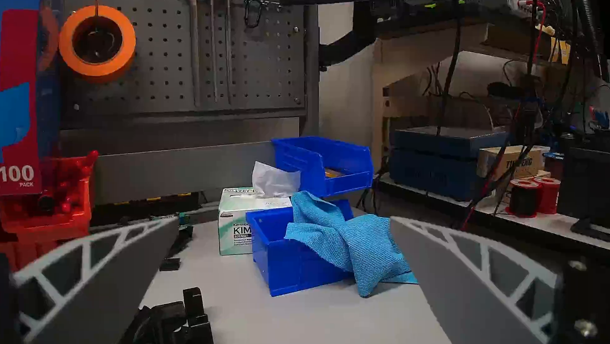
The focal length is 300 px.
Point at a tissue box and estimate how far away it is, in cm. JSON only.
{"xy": [238, 202], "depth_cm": 50.2}
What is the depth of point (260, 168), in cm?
50.6
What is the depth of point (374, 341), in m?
0.291
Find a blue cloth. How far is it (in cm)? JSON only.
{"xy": [357, 245], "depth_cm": 36.2}
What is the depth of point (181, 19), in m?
0.536
